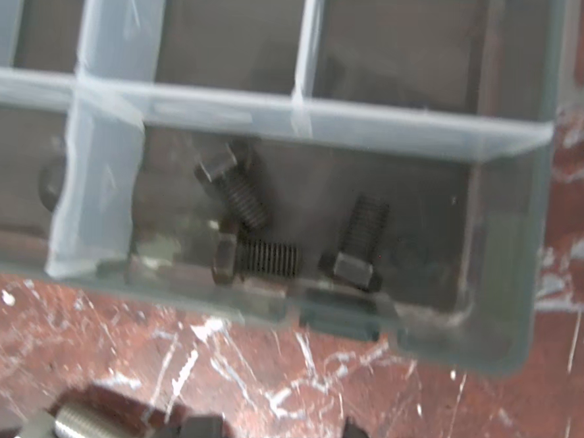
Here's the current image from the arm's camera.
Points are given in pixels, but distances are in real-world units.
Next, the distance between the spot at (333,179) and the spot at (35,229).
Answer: 14 cm.
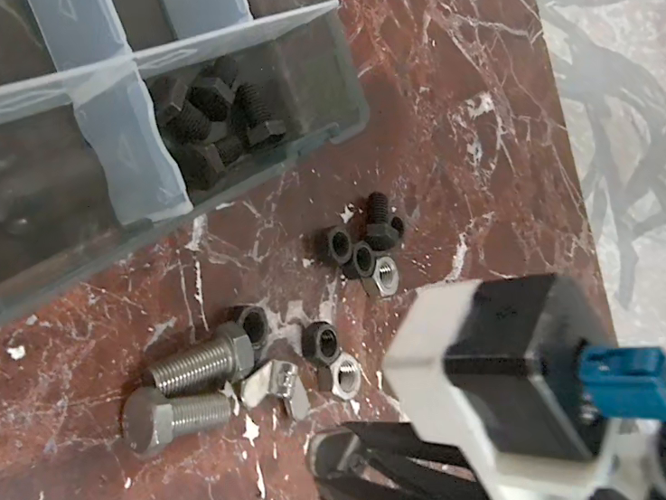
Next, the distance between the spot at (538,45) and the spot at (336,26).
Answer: 41 cm.
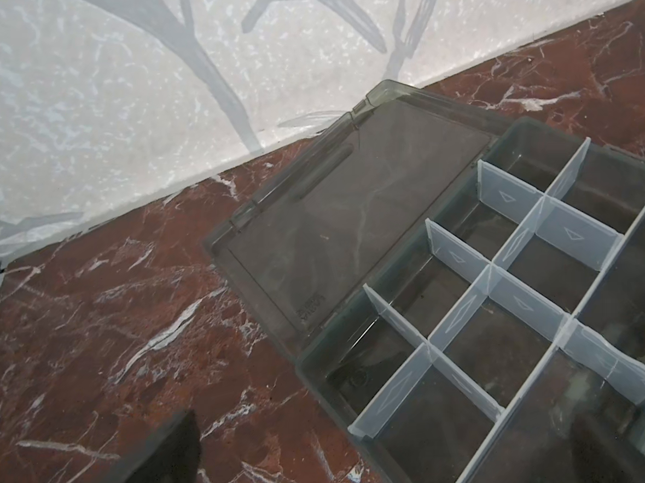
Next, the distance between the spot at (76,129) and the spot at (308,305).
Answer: 34 cm.
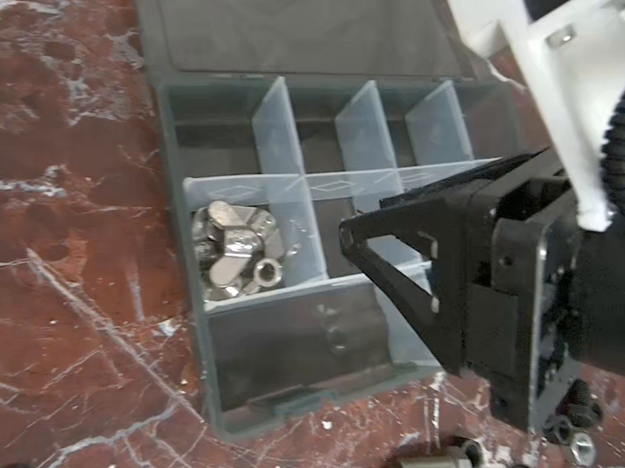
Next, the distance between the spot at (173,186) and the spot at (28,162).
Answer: 10 cm.
